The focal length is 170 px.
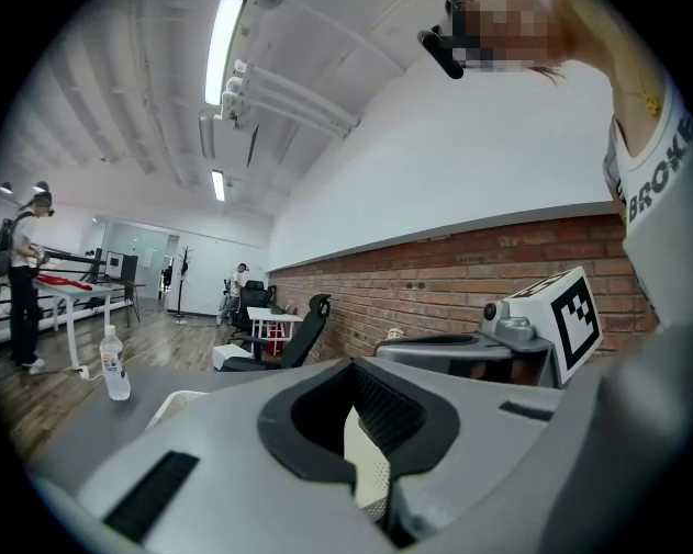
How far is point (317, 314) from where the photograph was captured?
3.712ft

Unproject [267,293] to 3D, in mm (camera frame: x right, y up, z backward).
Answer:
(-1601, -335, -3177)

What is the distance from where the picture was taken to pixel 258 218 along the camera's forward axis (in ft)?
14.56

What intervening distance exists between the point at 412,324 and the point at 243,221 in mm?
5074

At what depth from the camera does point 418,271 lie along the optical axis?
818 millimetres

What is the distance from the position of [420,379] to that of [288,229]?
118.18 inches

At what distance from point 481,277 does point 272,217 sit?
5.29m

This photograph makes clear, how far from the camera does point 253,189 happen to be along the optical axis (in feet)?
10.70

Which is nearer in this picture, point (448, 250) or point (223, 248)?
point (448, 250)

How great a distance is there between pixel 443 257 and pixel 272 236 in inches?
167.71

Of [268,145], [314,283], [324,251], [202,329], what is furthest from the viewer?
[202,329]

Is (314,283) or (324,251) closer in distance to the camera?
(324,251)

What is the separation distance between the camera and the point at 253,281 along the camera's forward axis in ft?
9.80

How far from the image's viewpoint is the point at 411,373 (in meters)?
0.08

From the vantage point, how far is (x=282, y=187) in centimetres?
314.9

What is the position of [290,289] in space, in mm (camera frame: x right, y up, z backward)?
(-889, -192, -2561)

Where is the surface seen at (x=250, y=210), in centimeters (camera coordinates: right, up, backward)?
(-275.5, 193.2, -422.6)

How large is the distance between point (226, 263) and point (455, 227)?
4.97 metres

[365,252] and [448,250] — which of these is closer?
[448,250]

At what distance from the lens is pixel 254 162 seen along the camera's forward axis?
2.45 m

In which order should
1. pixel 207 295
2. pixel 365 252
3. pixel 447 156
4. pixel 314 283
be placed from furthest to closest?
1. pixel 207 295
2. pixel 314 283
3. pixel 365 252
4. pixel 447 156

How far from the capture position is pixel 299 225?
2221 millimetres

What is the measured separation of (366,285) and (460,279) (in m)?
0.61
